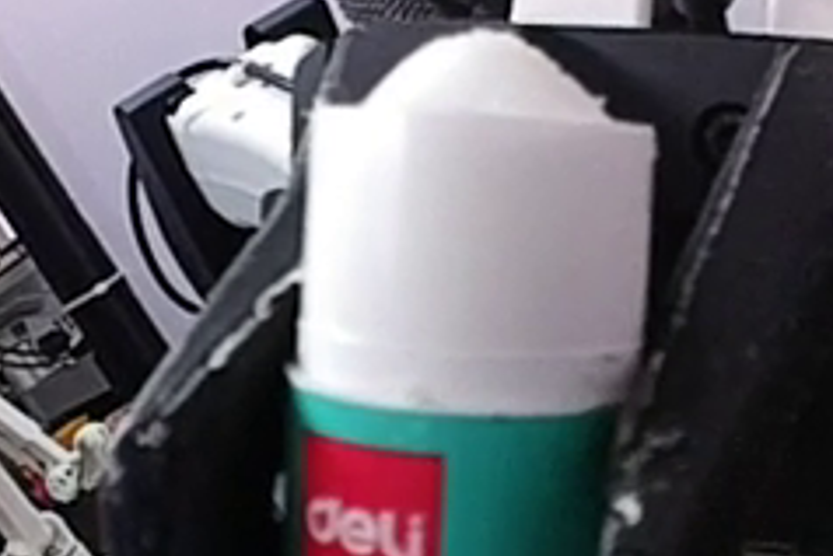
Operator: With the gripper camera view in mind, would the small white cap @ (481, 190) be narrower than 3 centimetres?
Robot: yep
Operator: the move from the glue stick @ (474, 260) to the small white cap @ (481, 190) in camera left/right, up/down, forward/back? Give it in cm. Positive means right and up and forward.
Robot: [0.0, 0.4, -0.1]
